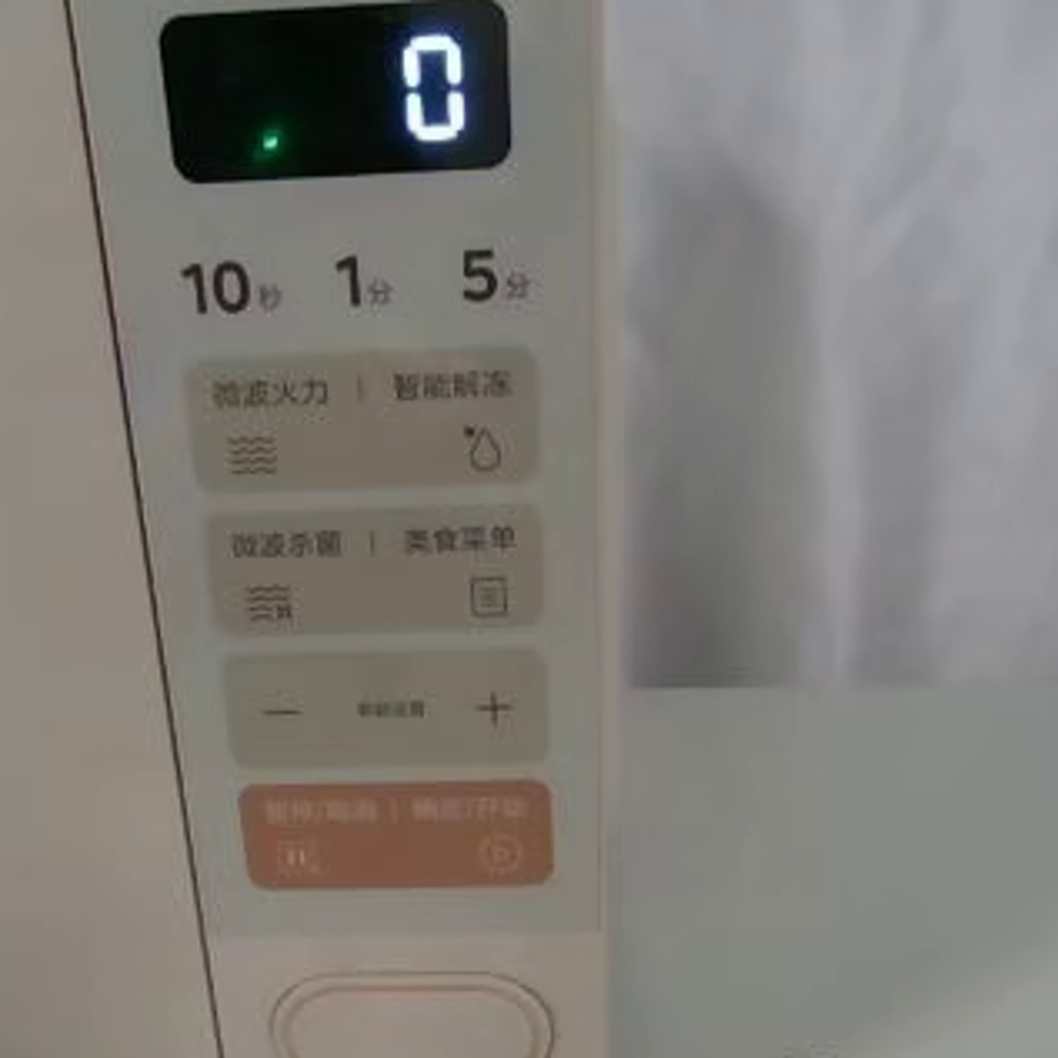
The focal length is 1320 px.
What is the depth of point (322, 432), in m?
0.221
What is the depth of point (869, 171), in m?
0.524
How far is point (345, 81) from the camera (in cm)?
19.9
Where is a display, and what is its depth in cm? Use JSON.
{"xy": [338, 98], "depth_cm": 20.0}
